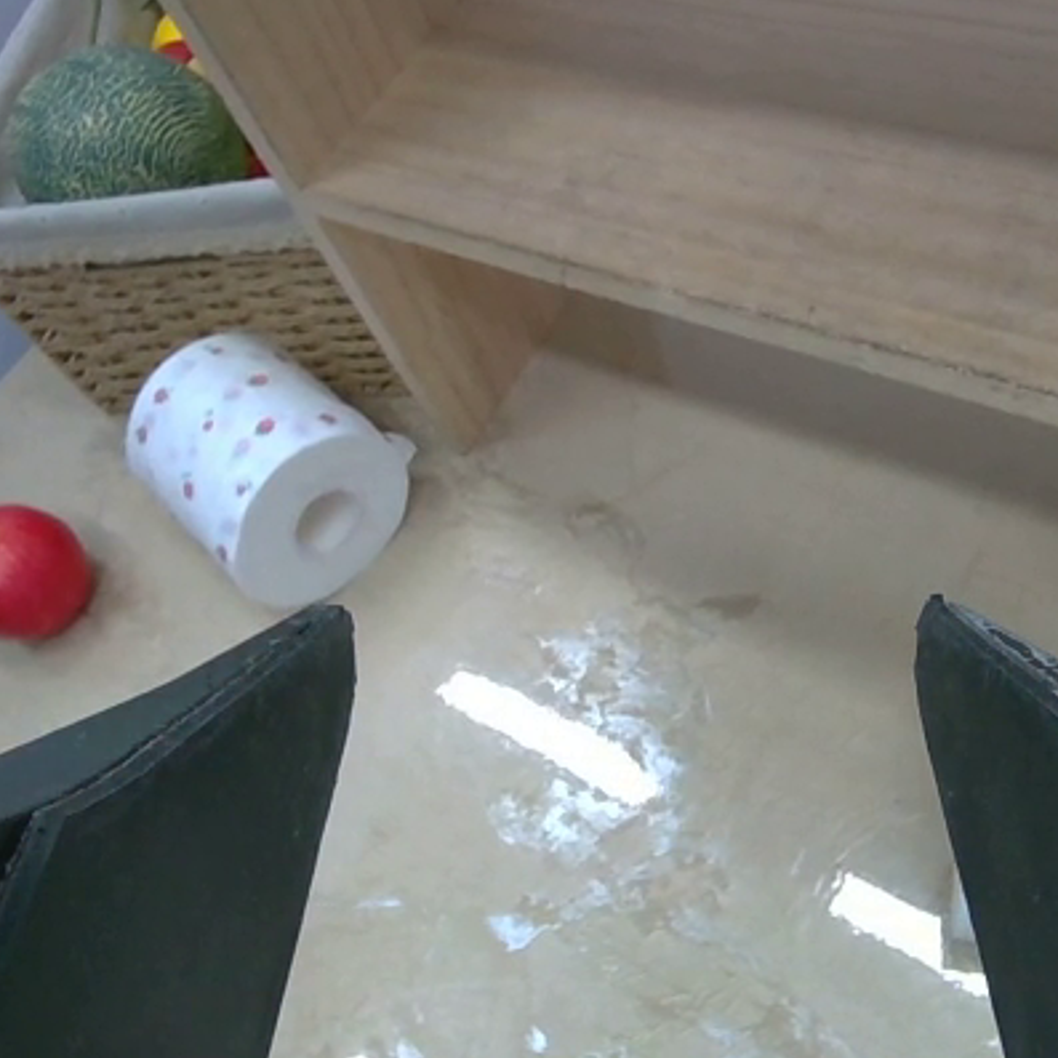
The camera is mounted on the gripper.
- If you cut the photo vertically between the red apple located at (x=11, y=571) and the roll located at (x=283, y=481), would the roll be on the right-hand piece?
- Yes.
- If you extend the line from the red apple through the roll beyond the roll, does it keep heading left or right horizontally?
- Right.
